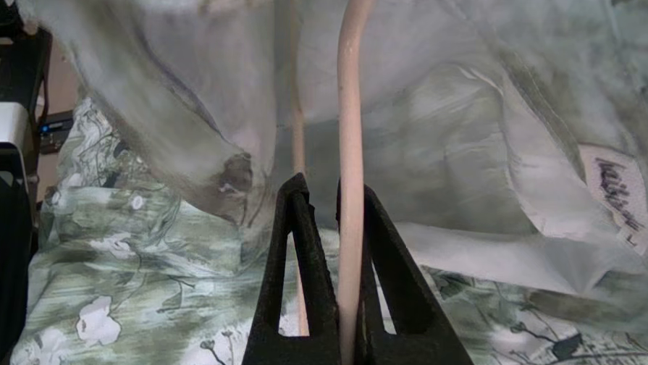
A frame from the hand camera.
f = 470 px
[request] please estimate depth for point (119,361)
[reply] approx. 33.2 cm
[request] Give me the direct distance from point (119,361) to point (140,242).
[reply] approx. 9.5 cm
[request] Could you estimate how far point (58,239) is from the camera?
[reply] approx. 40.6 cm
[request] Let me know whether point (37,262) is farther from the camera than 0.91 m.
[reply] no
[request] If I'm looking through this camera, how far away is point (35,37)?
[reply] approx. 55.2 cm
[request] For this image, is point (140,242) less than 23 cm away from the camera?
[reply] no
